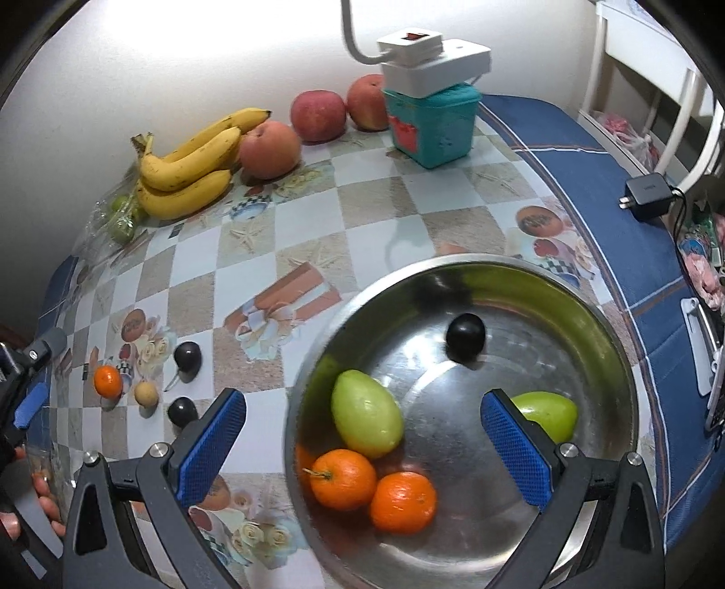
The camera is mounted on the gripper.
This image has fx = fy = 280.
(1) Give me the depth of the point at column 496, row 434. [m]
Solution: About 0.092 m.
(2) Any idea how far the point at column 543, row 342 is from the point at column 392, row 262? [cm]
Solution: About 13.2 cm.
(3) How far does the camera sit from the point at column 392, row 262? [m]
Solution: About 0.216 m.
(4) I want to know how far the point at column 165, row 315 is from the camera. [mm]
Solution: About 238 mm.
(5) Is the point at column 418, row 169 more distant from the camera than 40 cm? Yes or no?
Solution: No.
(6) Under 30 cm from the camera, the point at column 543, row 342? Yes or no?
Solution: Yes.
